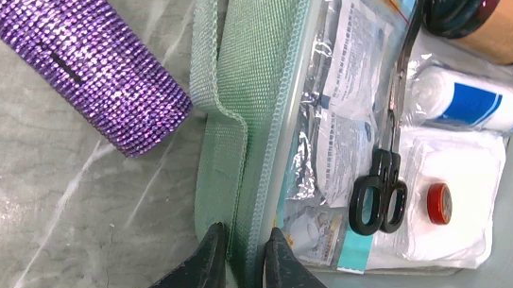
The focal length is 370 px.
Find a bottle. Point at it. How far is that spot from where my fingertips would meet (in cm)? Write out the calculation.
Where the fingertips would meet: at (252, 235), depth ≈ 14.9 cm
Bottle: at (450, 98), depth ≈ 20.7 cm
Forward = object depth - fingertip depth = 20.7 - 14.9 = 5.8 cm
Right of the fingertips ≈ 10.9 cm
Down from the fingertips ≈ -7.0 cm
Distance = √(forward² + right² + down²) = √(5.8² + 10.9² + (-7.0)²) = 14.2 cm
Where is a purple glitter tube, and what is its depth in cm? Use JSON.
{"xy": [42, 7], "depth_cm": 12.6}
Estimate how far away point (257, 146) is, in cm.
13.0
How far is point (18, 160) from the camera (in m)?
0.157
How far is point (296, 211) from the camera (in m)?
0.192
